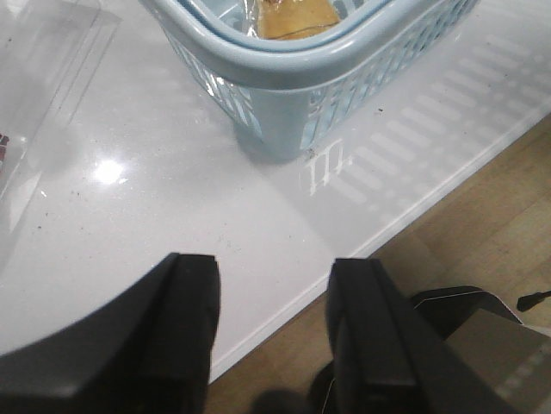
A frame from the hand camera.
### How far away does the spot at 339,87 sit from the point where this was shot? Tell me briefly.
Depth: 28.0 cm.

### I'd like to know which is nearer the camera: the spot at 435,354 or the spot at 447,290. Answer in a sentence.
The spot at 435,354 is closer to the camera.

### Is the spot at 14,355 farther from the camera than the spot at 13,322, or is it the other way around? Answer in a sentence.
The spot at 13,322 is more distant.

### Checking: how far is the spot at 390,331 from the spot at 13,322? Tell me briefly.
34.3 cm

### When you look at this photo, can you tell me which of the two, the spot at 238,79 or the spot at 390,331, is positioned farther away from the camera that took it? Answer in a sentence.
The spot at 238,79 lies farther out.

